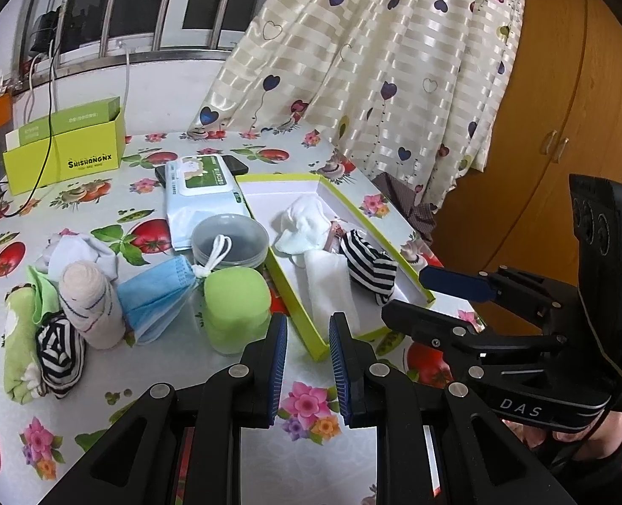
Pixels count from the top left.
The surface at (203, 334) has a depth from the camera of 20.8 centimeters.
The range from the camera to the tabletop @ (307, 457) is 15.0 centimeters.
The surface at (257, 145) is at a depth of 57.5 centimeters.
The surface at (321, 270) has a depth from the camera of 26.1 centimeters.
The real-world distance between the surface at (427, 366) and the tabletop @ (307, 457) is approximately 15.4 centimeters.
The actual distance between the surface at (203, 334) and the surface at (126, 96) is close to 58.6 centimeters.
